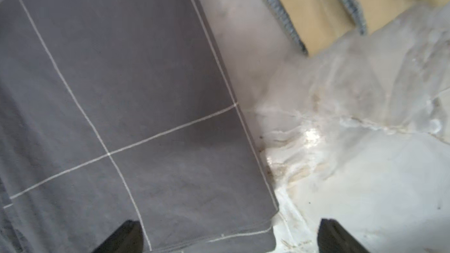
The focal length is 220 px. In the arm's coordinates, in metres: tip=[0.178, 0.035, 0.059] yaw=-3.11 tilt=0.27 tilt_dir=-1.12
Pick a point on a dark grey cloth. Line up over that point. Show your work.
Dark grey cloth: pixel (88, 114)
Going straight down, the gripper lands at: (240, 179)
Error right in the image ≈ -0.091 m
Error up in the image ≈ 0.038 m
Image right, in the arm's axes = (cos(yaw), sin(yaw)) = (cos(-3.11), sin(-3.11)) = (-1.000, -0.032)
Image up, in the arm's axes = (-sin(yaw), cos(yaw)) = (0.032, -1.000)
Move = error right * image right + error up * image up = -0.091 * (-1.000, -0.032) + 0.038 * (0.032, -1.000) = (0.092, -0.035) m
New position = tip + move = (0.178, 0.035) + (0.092, -0.035) = (0.270, 0.000) m
Length of the move = sqrt(0.092^2 + (-0.035)^2) = 0.098 m
Lined up before the move (within 0.02 m)? 0.098 >= 0.02, so no
